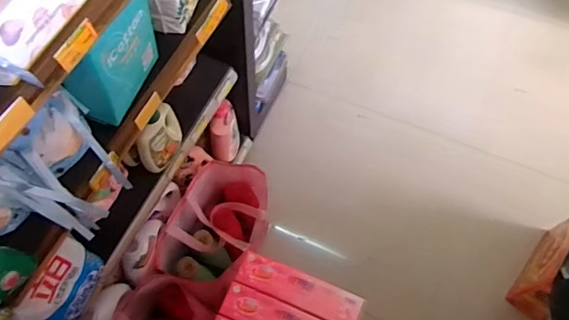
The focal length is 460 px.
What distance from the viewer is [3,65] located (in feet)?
1.942

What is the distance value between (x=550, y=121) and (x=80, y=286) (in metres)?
2.232

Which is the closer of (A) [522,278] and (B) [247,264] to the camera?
(B) [247,264]

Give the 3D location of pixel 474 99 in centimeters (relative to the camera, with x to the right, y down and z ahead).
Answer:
(94.0, -30.1, 242.2)

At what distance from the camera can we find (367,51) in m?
2.486

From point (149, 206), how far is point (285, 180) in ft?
5.194

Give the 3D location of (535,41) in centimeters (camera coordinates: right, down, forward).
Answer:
(116.2, -55.1, 230.1)

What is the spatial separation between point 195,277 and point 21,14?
91.2 centimetres

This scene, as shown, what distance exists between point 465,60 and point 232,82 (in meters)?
1.492

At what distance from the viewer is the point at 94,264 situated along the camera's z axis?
959 millimetres

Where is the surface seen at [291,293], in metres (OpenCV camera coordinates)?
(0.012, 0.273, 0.937)

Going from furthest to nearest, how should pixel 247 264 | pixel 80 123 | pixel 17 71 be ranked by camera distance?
pixel 247 264, pixel 80 123, pixel 17 71

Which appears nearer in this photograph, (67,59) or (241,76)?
(67,59)

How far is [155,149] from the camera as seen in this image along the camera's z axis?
44.22 inches

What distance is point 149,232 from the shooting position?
4.073 ft

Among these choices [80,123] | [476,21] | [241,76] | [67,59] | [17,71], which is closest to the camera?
[17,71]

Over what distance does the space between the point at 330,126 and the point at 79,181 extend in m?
1.881

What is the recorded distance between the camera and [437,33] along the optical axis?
2407 millimetres

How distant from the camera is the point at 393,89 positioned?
250.6 cm

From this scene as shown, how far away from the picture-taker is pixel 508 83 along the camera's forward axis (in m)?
2.373

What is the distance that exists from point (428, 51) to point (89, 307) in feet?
6.674

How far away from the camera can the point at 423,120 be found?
251.6 cm

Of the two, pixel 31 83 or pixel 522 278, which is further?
pixel 522 278
